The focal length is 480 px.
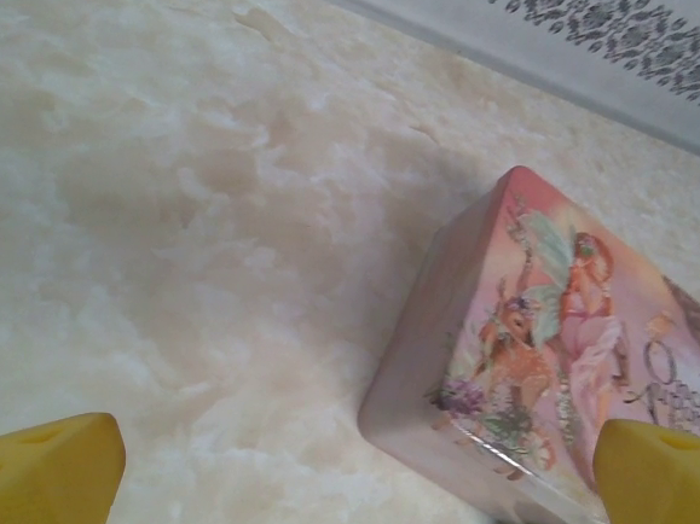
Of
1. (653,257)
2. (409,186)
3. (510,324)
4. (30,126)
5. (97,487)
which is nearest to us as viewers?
(97,487)

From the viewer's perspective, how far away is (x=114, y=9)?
316 millimetres

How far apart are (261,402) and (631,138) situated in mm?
540

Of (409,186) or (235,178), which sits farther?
(409,186)

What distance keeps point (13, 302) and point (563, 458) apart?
0.27 meters

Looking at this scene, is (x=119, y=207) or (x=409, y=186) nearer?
(x=119, y=207)

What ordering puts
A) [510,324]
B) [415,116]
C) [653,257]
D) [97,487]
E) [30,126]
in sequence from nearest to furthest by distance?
[97,487]
[510,324]
[30,126]
[415,116]
[653,257]

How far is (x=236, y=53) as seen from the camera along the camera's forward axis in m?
0.34

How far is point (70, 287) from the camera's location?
23.7cm

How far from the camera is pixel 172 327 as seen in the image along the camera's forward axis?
0.25 meters

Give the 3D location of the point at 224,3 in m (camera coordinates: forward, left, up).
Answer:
(0.361, 0.095, 0.196)

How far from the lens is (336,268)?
1.012ft

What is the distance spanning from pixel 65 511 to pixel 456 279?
0.697 feet

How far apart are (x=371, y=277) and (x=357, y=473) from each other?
0.400 feet

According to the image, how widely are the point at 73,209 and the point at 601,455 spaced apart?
0.861 feet

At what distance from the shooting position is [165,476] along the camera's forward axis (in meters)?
0.22

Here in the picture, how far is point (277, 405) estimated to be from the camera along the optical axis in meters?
0.26

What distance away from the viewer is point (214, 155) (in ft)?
0.99

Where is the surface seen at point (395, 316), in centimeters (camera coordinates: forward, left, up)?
(31.4, -3.0, -3.6)

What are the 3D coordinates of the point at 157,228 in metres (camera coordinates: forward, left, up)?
(0.268, 0.108, 0.019)

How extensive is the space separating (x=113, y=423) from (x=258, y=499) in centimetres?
16.6

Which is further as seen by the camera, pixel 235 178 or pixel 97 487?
pixel 235 178

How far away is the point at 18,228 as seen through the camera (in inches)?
9.36
